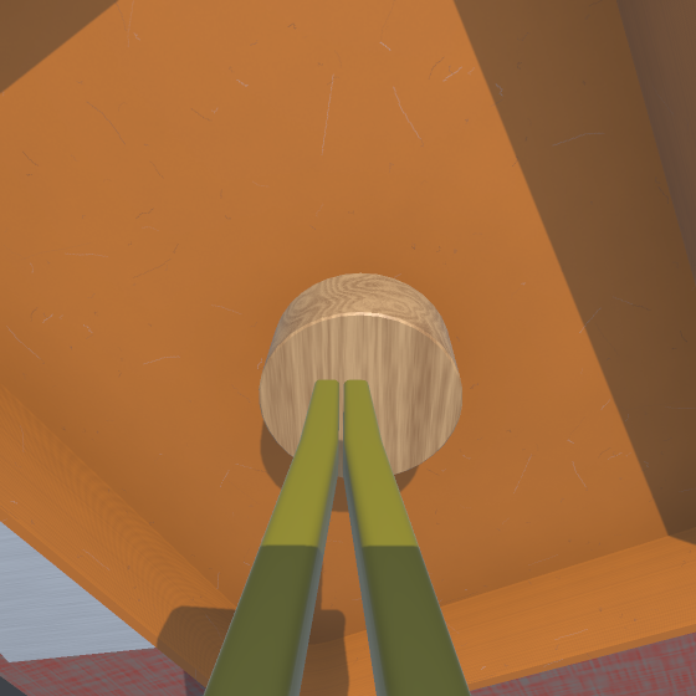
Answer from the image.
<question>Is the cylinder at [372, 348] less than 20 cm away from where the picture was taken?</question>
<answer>yep</answer>
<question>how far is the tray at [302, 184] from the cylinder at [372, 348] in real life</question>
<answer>approximately 5.1 cm</answer>
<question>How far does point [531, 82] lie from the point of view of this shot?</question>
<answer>approximately 13.7 cm</answer>
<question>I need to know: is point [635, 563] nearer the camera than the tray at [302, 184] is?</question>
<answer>nope</answer>
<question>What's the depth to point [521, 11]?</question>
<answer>approximately 12.9 cm</answer>
